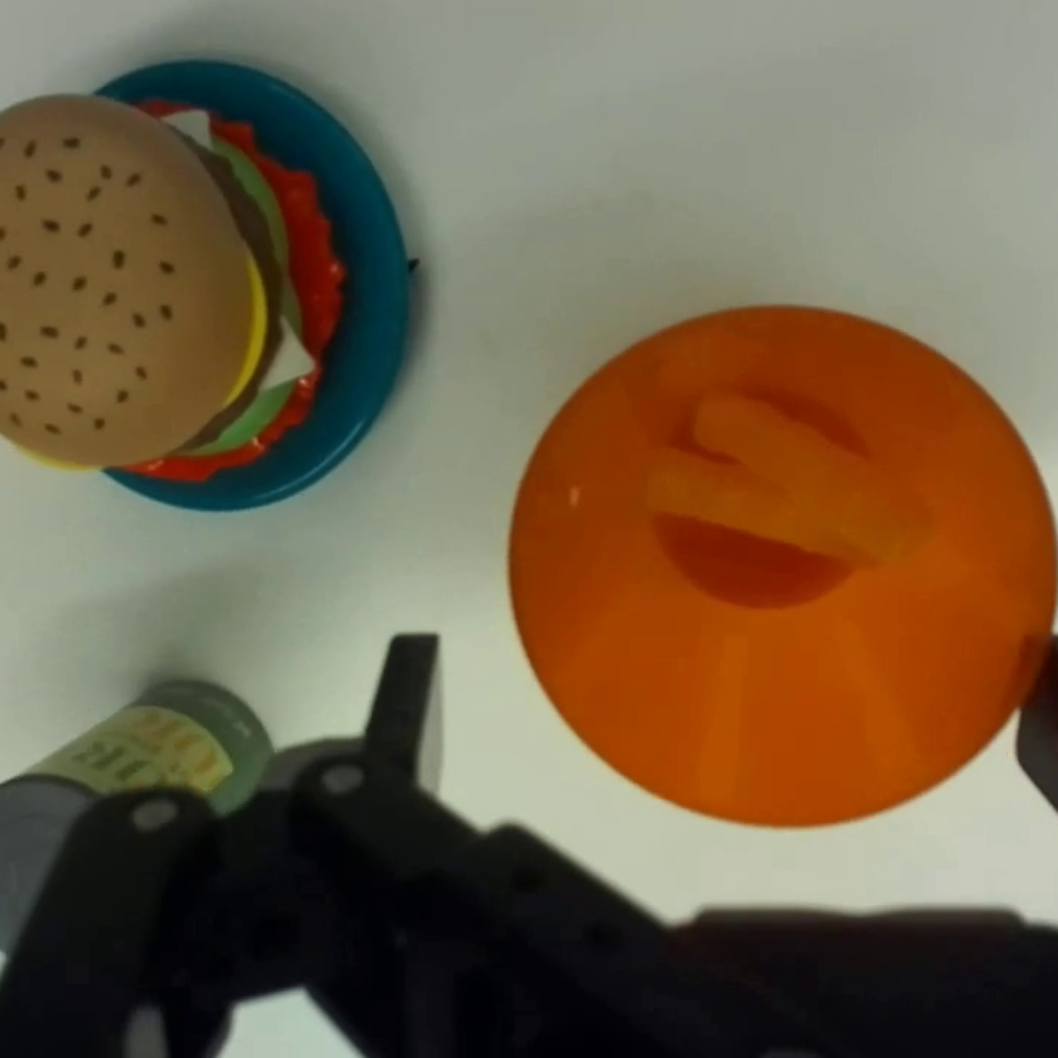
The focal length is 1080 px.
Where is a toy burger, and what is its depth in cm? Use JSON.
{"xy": [124, 266], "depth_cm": 18.6}
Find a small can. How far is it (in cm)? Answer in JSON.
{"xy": [182, 739], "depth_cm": 24.5}
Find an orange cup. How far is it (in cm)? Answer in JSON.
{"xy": [783, 567], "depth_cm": 15.2}
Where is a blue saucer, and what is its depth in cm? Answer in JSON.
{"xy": [228, 90], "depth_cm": 23.1}
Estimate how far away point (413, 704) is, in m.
0.133
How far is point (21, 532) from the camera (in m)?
0.274
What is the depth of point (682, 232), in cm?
22.8
